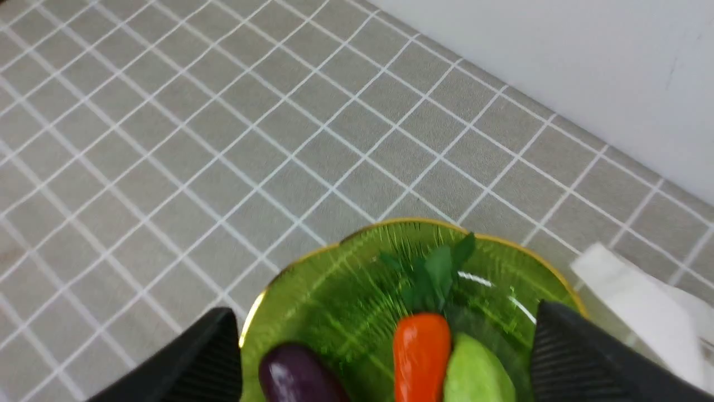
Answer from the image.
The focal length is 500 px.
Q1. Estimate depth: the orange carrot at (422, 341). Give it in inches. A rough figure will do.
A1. 13

